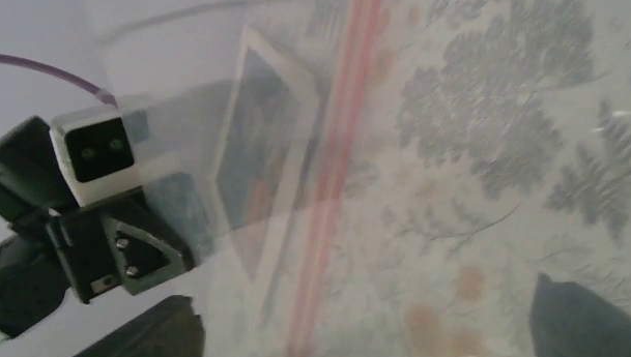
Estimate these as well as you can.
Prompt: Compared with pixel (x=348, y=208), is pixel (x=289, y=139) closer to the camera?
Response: No.

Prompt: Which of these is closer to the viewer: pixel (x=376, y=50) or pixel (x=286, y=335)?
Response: Pixel (x=376, y=50).

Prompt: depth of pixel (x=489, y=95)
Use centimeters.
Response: Roughly 23.8 centimeters.

